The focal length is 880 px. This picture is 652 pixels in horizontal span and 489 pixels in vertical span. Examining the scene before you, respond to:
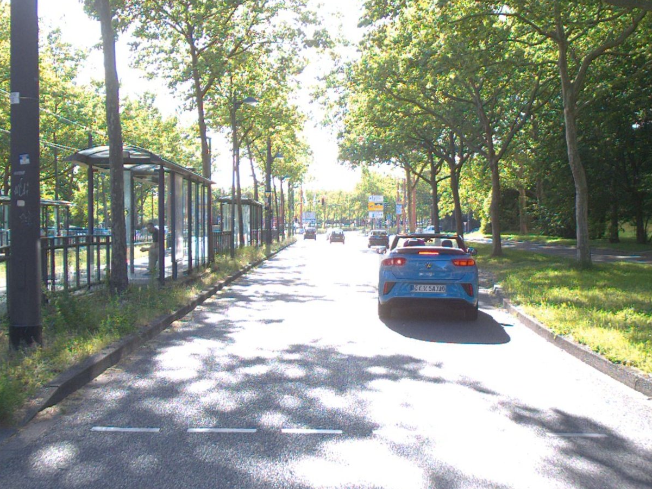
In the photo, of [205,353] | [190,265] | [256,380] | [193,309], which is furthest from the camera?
[190,265]

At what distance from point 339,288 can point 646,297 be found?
8.26 meters

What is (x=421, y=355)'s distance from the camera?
1099 cm

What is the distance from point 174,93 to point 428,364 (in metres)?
30.6

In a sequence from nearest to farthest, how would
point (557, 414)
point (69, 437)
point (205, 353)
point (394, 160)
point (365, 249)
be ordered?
1. point (69, 437)
2. point (557, 414)
3. point (205, 353)
4. point (365, 249)
5. point (394, 160)

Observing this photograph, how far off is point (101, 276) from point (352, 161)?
62.6 meters

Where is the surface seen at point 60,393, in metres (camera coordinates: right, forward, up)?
(-2.29, 7.60, -1.22)

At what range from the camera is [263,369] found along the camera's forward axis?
9498 mm

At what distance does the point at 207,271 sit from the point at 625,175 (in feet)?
111

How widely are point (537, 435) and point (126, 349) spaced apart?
17.5 feet

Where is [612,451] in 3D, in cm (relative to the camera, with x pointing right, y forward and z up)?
(206, 633, -142)

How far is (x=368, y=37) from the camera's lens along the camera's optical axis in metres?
20.3

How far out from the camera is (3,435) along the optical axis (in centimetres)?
642

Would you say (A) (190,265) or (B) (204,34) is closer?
(A) (190,265)

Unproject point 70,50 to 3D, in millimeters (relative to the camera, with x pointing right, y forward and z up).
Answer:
(-15341, 52675, 11143)

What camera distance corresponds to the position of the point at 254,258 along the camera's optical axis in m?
35.4

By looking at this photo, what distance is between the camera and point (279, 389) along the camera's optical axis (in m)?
8.41

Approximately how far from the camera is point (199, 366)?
973cm

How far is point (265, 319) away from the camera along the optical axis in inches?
586

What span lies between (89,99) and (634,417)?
49.5 metres

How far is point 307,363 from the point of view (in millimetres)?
10081

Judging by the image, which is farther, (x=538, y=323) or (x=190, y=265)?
(x=190, y=265)

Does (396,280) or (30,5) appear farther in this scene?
(396,280)
